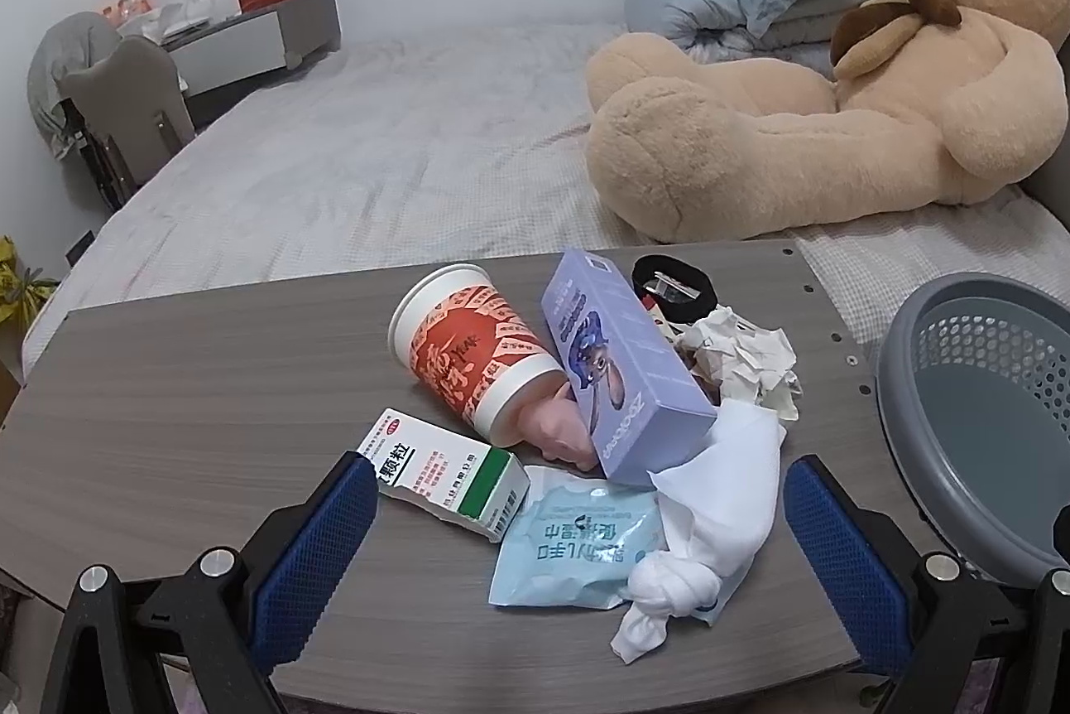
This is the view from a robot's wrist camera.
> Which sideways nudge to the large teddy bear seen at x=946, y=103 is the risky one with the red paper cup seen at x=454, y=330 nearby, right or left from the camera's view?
left
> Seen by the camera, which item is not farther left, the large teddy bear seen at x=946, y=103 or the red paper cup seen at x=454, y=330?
the large teddy bear
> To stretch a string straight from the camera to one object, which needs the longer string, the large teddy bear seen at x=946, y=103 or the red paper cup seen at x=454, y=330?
the large teddy bear
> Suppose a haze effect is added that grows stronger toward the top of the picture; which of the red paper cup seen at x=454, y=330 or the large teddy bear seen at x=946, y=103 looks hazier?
the large teddy bear
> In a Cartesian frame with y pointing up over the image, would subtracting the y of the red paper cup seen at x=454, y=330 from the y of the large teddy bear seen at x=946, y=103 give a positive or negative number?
positive
